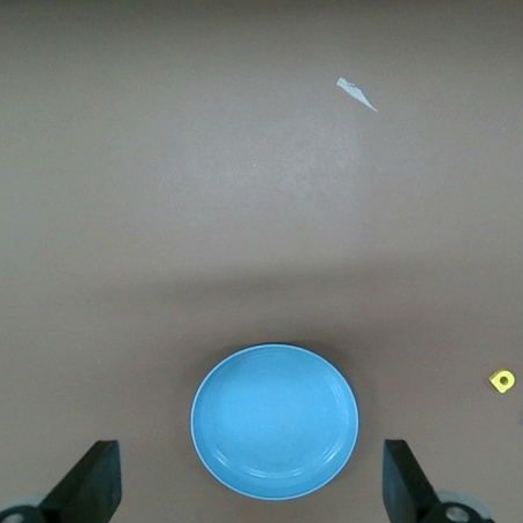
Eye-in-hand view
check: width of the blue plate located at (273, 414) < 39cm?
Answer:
Yes
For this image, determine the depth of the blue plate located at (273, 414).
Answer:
Roughly 54.4cm
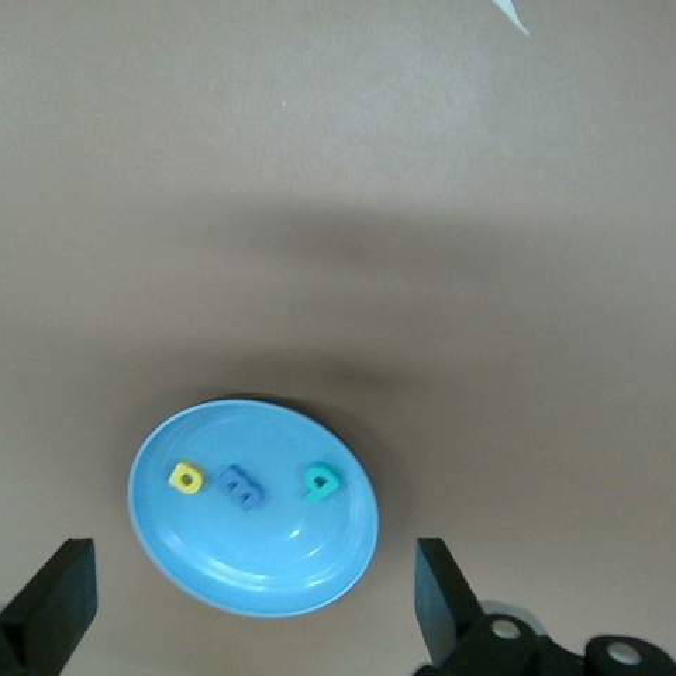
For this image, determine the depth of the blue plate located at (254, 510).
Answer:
Roughly 44.7cm
